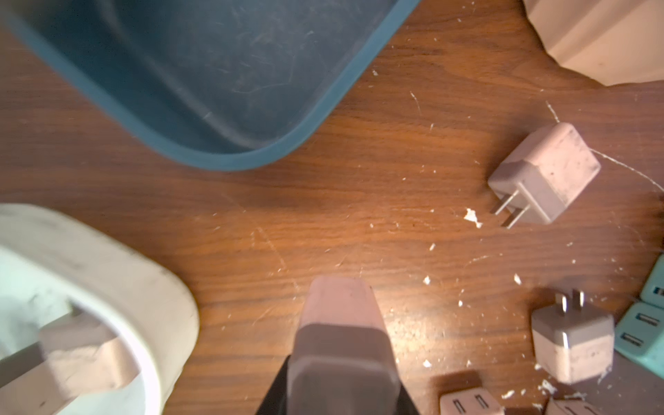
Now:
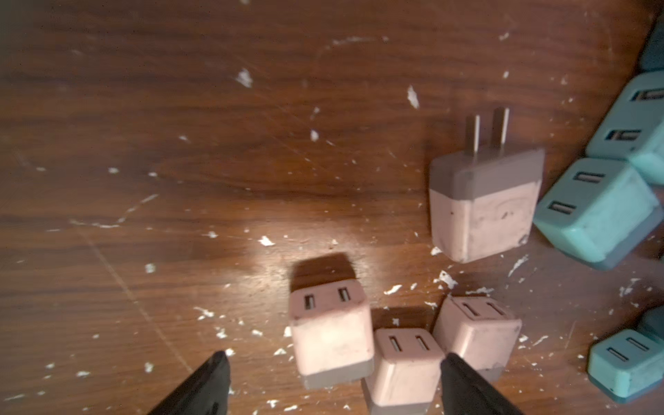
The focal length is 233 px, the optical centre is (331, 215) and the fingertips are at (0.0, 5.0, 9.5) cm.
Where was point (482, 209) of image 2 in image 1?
[577, 352]
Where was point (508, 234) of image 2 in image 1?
[597, 365]
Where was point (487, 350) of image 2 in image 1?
out of view
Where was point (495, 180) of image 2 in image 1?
[584, 335]
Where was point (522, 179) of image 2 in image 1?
[601, 333]
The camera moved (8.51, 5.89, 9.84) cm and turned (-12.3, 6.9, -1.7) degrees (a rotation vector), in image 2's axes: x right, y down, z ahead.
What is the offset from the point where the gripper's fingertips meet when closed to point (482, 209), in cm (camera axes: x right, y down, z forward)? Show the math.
Same point in image 1: (577, 352)
Lens distortion: small, but non-square pixels can throw off triangulation
Depth by eye ≈ 10.3 cm
Right of the camera = (x - centre x) × depth / focal length = (482 - 331) × 10.3 / 233 = 6.7 cm
Down from the camera = (y - centre y) × depth / focal length = (209 - 215) × 10.3 / 233 = -0.3 cm
From the fingertips = (right, down, depth) - fingertips = (6.7, -0.3, 10.3) - (0.0, 5.0, 9.5) = (6.7, -5.3, 0.8) cm
Between the fingers? no
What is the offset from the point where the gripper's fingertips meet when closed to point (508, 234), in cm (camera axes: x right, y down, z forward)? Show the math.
Same point in image 1: (597, 365)
Lens distortion: small, but non-square pixels can throw off triangulation
Depth by eye ≈ 11.2 cm
Right of the camera = (x - centre x) × depth / focal length = (508 - 331) × 11.2 / 233 = 8.5 cm
Down from the camera = (y - centre y) × depth / focal length = (234 - 215) × 11.2 / 233 = 0.9 cm
From the fingertips = (right, down, depth) - fingertips = (8.5, 0.9, 11.2) - (0.0, 5.0, 9.5) = (8.5, -4.1, 1.7) cm
Between the fingers? no
